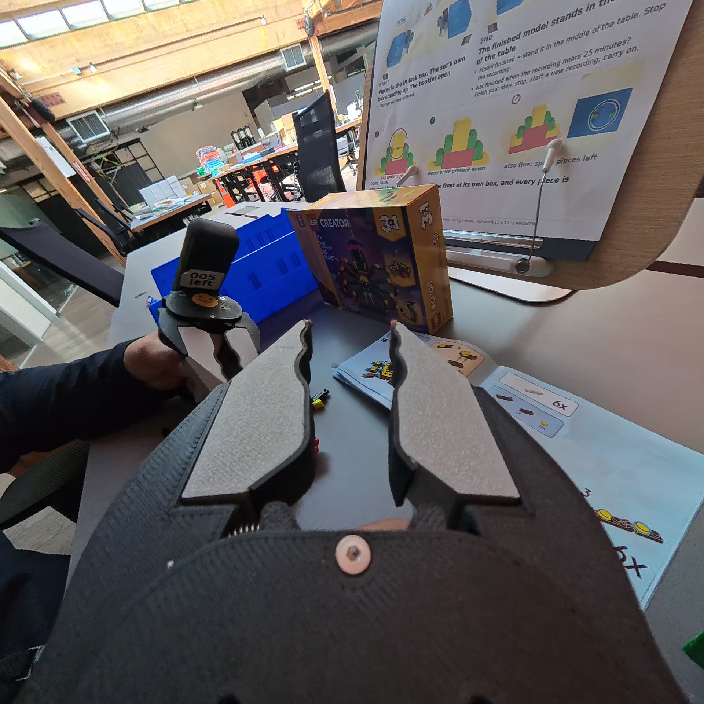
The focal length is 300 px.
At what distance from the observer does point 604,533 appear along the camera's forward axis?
5.7cm

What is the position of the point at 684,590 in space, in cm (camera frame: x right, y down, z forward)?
(15.3, 11.0, 13.7)

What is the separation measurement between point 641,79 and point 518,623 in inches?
11.94

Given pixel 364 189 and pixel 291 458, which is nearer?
pixel 291 458

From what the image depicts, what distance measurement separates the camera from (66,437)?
38.0 centimetres

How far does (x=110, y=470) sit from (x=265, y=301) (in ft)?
0.930

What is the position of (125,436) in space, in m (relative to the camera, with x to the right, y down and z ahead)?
(-0.283, 0.106, 0.369)

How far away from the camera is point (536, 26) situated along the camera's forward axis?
225mm

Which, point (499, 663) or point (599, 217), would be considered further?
point (599, 217)

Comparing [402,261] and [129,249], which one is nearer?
[402,261]

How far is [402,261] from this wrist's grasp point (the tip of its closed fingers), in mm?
153

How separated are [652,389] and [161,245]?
1772mm

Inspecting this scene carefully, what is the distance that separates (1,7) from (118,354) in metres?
5.466

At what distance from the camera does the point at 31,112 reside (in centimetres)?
479.2

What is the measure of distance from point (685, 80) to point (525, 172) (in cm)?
9.0

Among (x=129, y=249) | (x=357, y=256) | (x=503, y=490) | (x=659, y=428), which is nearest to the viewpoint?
(x=503, y=490)

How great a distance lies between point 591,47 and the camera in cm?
20.3

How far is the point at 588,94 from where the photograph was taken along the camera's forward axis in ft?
0.687

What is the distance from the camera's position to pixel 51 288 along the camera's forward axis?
490.6cm

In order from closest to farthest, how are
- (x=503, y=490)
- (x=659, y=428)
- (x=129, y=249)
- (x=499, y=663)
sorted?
(x=499, y=663) < (x=503, y=490) < (x=659, y=428) < (x=129, y=249)

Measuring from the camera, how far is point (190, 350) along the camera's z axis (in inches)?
10.24

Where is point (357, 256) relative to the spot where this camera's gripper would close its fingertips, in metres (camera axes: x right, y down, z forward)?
(0.006, -0.090, 0.170)

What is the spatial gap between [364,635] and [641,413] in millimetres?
250

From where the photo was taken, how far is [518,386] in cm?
23.9

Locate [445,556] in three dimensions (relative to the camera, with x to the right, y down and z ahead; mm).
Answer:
(16, 34, 50)

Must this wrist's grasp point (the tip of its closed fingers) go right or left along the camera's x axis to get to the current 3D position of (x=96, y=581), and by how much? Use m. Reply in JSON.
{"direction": "left", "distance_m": 0.042}

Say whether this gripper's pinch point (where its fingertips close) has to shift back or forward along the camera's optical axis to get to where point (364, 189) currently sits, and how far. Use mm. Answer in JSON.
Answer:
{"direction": "forward", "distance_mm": 250}
